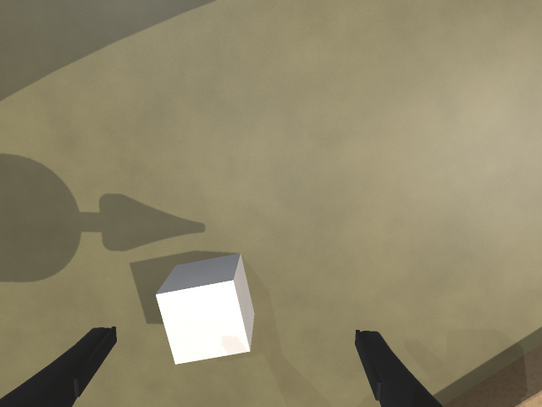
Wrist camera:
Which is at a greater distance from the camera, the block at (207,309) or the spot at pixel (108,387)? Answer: Probably the spot at pixel (108,387).
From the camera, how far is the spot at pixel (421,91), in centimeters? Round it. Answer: Depth: 22 centimeters.
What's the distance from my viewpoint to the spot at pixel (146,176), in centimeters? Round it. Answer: Its depth is about 24 centimeters.
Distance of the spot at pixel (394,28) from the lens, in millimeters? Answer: Somewhere near 218 millimeters.
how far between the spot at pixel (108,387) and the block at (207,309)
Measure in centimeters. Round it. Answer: Estimated: 12 centimeters.
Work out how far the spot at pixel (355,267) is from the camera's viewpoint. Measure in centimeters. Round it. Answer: I'd say 25 centimeters.
